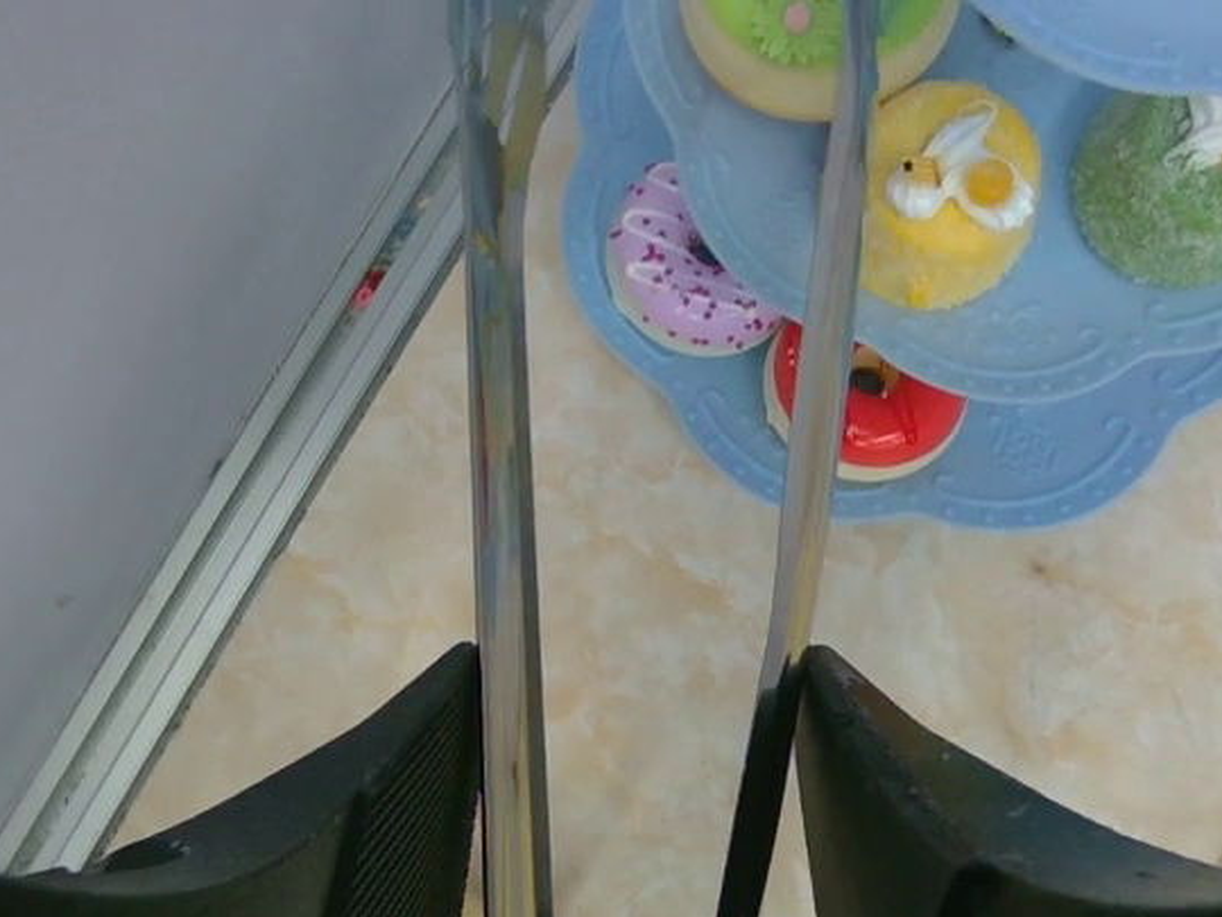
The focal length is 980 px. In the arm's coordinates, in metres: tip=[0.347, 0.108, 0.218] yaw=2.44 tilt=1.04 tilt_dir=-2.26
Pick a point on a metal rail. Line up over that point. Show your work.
Metal rail: at (840, 186)
Spot straight below the gripper: (654, 692)
Error right in the picture ~ 0.046 m
Error up in the picture ~ 0.120 m
Picture right, in the arm's axes = (cos(yaw), sin(yaw)) = (cos(2.44), sin(2.44)) = (-0.764, 0.645)
Picture up, in the arm's axes = (-sin(yaw), cos(yaw)) = (-0.645, -0.764)
Move = error right * picture right + error up * picture up = 0.046 * (-0.764, 0.645) + 0.120 * (-0.645, -0.764) = (-0.113, -0.062) m
New position = tip + move = (0.347, 0.108) + (-0.113, -0.062) = (0.234, 0.046) m
Length of the move = sqrt((-0.113)**2 + (-0.062)**2) = 0.129 m
Lined up before moving (within 0.02 m)? 0.129 >= 0.02, so no
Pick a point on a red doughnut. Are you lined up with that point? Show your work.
Red doughnut: at (901, 413)
Spot straight below the gripper: (654, 692)
Error right in the picture ~ 0.080 m
Error up in the picture ~ 0.088 m
Picture right, in the arm's axes = (cos(yaw), sin(yaw)) = (cos(2.44), sin(2.44)) = (-0.764, 0.645)
Picture up, in the arm's axes = (-sin(yaw), cos(yaw)) = (-0.645, -0.764)
Move = error right * picture right + error up * picture up = 0.080 * (-0.764, 0.645) + 0.088 * (-0.645, -0.764) = (-0.118, -0.016) m
New position = tip + move = (0.347, 0.108) + (-0.118, -0.016) = (0.229, 0.092) m
Length of the move = sqrt((-0.118)**2 + (-0.016)**2) = 0.119 m
Lined up (within 0.02 m)? 0.119 >= 0.02, so no
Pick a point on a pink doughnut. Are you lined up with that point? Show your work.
Pink doughnut: at (682, 295)
Spot straight below the gripper: (654, 692)
Error right in the picture ~ 0.009 m
Error up in the picture ~ 0.127 m
Picture right, in the arm's axes = (cos(yaw), sin(yaw)) = (cos(2.44), sin(2.44)) = (-0.764, 0.645)
Picture up, in the arm's axes = (-sin(yaw), cos(yaw)) = (-0.645, -0.764)
Move = error right * picture right + error up * picture up = 0.009 * (-0.764, 0.645) + 0.127 * (-0.645, -0.764) = (-0.089, -0.091) m
New position = tip + move = (0.347, 0.108) + (-0.089, -0.091) = (0.258, 0.017) m
Length of the move = sqrt((-0.089)**2 + (-0.091)**2) = 0.127 m
Lined up (within 0.02 m)? 0.127 >= 0.02, so no
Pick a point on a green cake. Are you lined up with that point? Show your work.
Green cake: at (1180, 225)
Spot straight below the gripper: (654, 692)
Error right in the picture ~ 0.127 m
Error up in the picture ~ 0.109 m
Picture right, in the arm's axes = (cos(yaw), sin(yaw)) = (cos(2.44), sin(2.44)) = (-0.764, 0.645)
Picture up, in the arm's axes = (-sin(yaw), cos(yaw)) = (-0.645, -0.764)
Move = error right * picture right + error up * picture up = 0.127 * (-0.764, 0.645) + 0.109 * (-0.645, -0.764) = (-0.167, -0.001) m
New position = tip + move = (0.347, 0.108) + (-0.167, -0.001) = (0.180, 0.107) m
Length of the move = sqrt((-0.167)**2 + (-0.001)**2) = 0.167 m
Lined up (within 0.02 m)? 0.167 >= 0.02, so no
